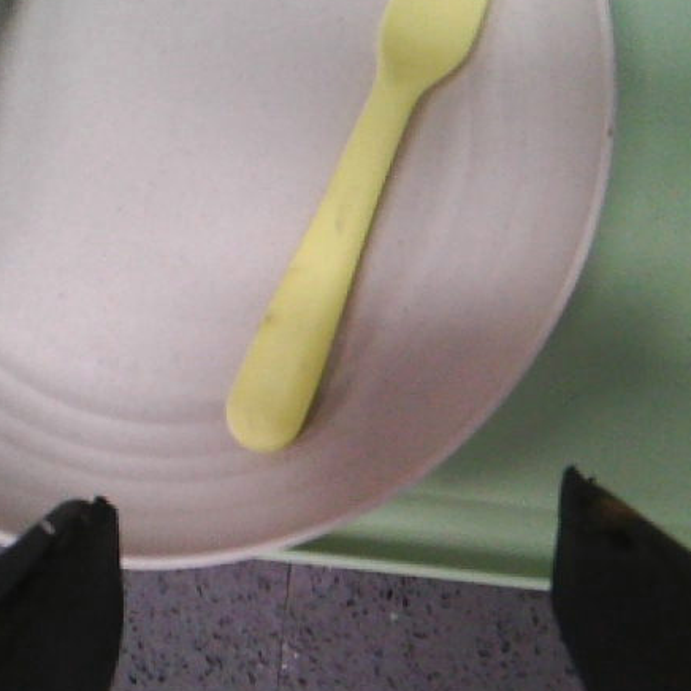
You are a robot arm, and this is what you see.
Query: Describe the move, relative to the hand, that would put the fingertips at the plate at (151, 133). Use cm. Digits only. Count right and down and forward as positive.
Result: (-5.1, -4.7, 13.1)
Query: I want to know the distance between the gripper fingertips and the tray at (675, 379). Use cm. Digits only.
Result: 14.8
